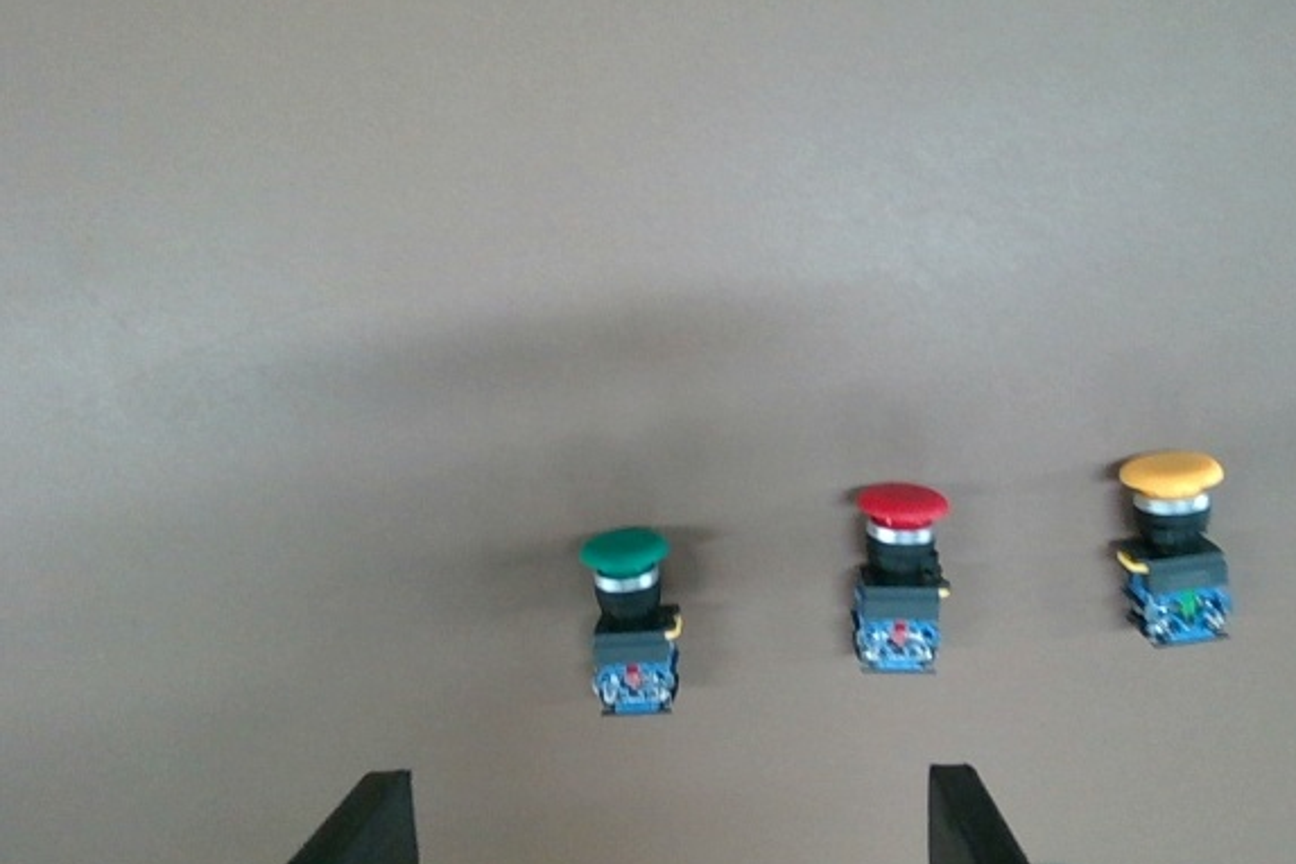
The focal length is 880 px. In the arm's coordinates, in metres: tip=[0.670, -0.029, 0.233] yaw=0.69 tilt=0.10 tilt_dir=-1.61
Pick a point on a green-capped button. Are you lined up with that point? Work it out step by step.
Green-capped button: pixel (620, 553)
Spot straight below the gripper: (732, 500)
Offset right in the image ≈ -0.047 m
Offset up in the image ≈ -0.017 m
Image right, in the arm's axes = (cos(yaw), sin(yaw)) = (cos(0.69), sin(0.69)) = (0.771, 0.637)
Image up, in the arm's axes = (-sin(yaw), cos(yaw)) = (-0.637, 0.771)
Move = offset right · image right + offset up · image up = -0.047 · (0.771, 0.637) + (-0.017) · (-0.637, 0.771) = (-0.025, -0.043) m
Goal = tip + move = (0.670, -0.029) + (-0.025, -0.043) = (0.645, -0.072) m
Length of the move = √((-0.025)² + (-0.043)²) = 0.050 m
Lined up (within 0.02 m)? 0.050 ≥ 0.02, so no
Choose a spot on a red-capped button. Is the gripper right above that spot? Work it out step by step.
Red-capped button: pixel (892, 505)
Spot straight below the gripper: (732, 500)
Offset right in the image ≈ 0.068 m
Offset up in the image ≈ 0.004 m
Image right, in the arm's axes = (cos(yaw), sin(yaw)) = (cos(0.69), sin(0.69)) = (0.771, 0.637)
Image up, in the arm's axes = (-sin(yaw), cos(yaw)) = (-0.637, 0.771)
Move = offset right · image right + offset up · image up = 0.068 · (0.771, 0.637) + 0.004 · (-0.637, 0.771) = (0.050, 0.046) m
Goal = tip + move = (0.670, -0.029) + (0.050, 0.046) = (0.720, 0.017) m
Length of the move = √(0.050² + 0.046²) = 0.068 m
Lined up (within 0.02 m)? 0.068 ≥ 0.02, so no
